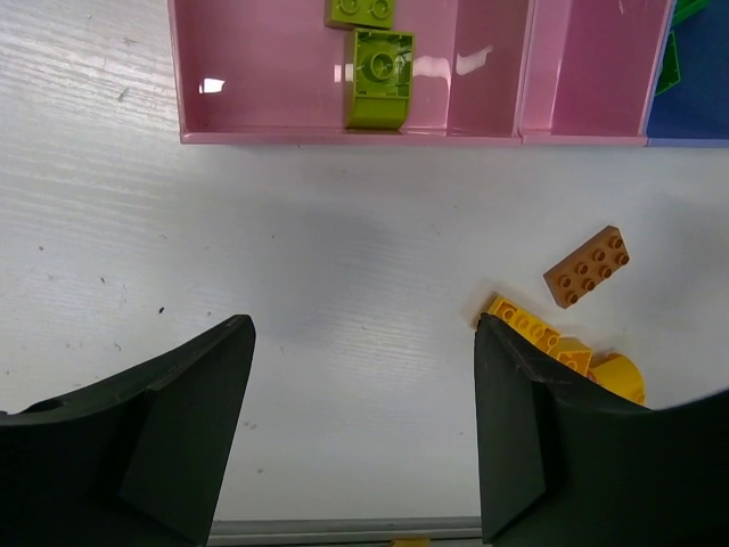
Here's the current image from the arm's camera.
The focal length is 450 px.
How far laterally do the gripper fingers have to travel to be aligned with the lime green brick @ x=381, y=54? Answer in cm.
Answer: Close to 1.3 cm right.
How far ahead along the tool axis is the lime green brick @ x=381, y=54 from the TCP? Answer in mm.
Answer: 151 mm from the fingertips.
